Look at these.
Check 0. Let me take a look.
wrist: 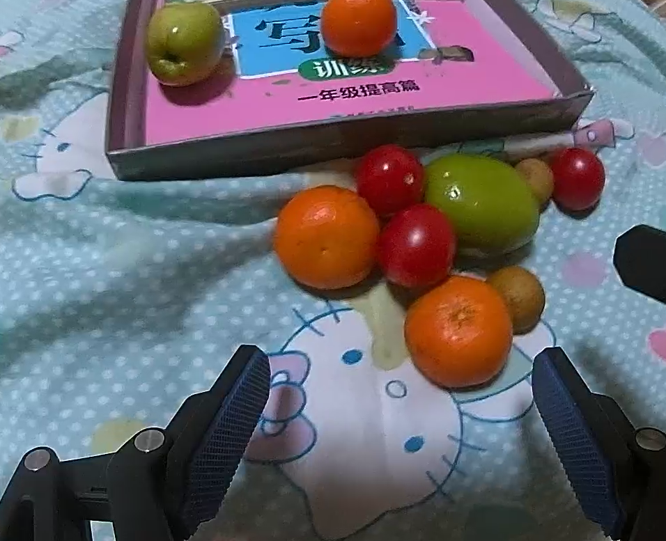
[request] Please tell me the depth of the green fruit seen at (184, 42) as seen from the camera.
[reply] 16.4 cm.
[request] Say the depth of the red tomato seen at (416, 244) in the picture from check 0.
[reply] 14.3 cm.
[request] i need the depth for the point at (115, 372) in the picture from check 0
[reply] 13.1 cm.
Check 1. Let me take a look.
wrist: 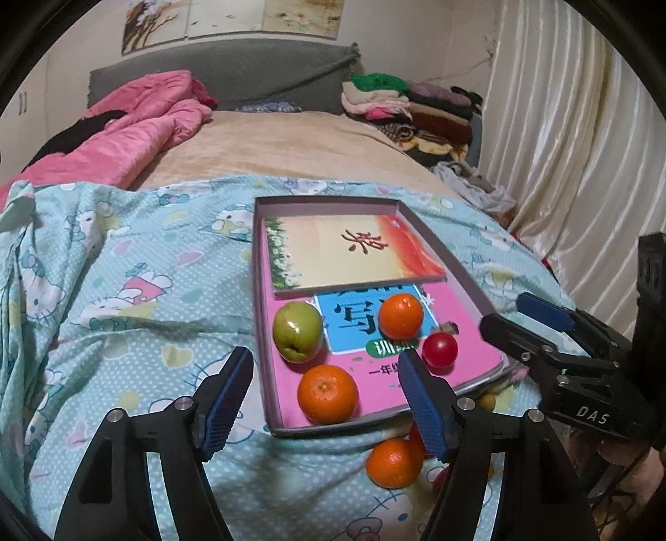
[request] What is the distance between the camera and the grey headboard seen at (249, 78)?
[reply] 132.7 cm.
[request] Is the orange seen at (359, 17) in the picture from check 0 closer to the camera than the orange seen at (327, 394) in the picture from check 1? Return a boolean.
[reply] False
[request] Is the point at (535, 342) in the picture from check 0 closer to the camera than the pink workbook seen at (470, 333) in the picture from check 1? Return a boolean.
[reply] True
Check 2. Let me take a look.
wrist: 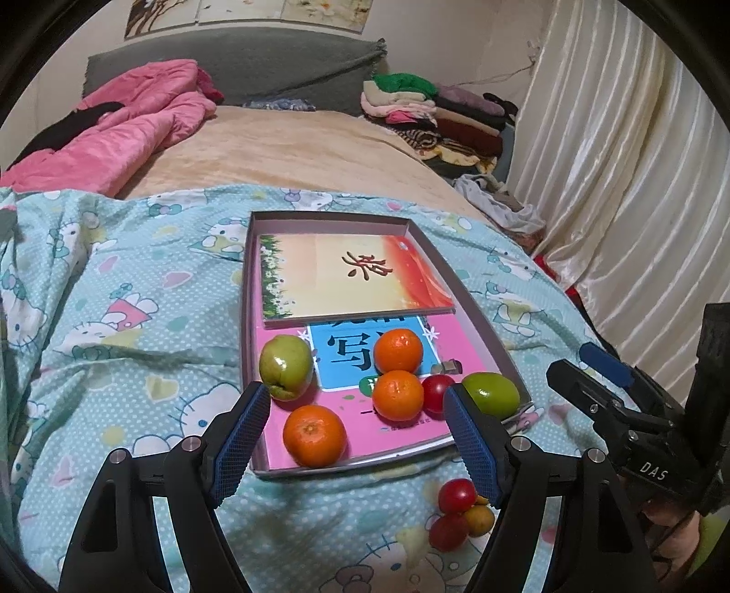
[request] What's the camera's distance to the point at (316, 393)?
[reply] 20.7 cm.
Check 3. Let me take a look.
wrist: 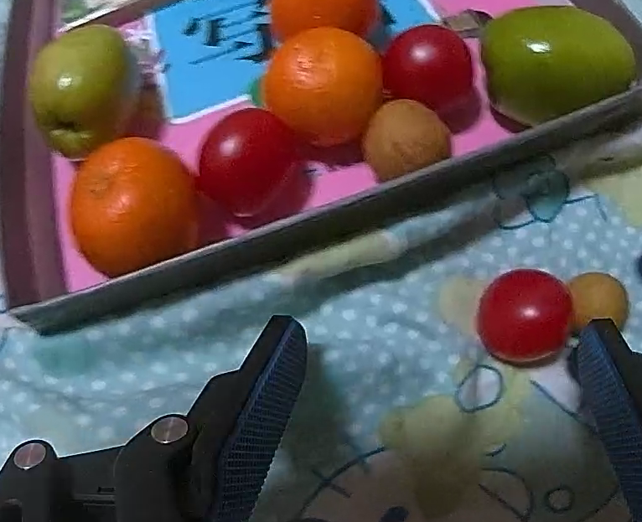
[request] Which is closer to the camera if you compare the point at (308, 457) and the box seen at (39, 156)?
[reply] The point at (308, 457).
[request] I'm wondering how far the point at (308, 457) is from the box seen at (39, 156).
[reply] 13.6 cm.
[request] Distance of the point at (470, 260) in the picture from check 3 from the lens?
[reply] 15.8 cm.
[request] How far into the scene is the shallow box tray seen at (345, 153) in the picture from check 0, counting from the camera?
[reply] 16.5 cm.
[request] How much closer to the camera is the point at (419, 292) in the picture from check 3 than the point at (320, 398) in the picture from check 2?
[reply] 5.3 cm.
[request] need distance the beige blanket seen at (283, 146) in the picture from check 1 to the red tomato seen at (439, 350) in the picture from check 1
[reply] 69.4 cm.
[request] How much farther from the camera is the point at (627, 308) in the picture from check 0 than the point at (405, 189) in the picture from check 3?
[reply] 3.4 cm.
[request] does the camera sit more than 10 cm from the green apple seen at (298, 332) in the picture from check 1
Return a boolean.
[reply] True
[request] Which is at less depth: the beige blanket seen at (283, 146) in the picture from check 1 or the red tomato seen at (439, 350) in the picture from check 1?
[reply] The red tomato.
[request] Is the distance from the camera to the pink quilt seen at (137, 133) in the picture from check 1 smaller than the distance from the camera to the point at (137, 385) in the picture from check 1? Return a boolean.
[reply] False
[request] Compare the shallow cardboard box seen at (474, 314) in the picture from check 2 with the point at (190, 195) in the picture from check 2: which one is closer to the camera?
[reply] The shallow cardboard box seen at (474, 314) in the picture from check 2.
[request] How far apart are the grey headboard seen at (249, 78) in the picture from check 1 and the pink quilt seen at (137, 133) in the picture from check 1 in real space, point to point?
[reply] 138.7 cm.
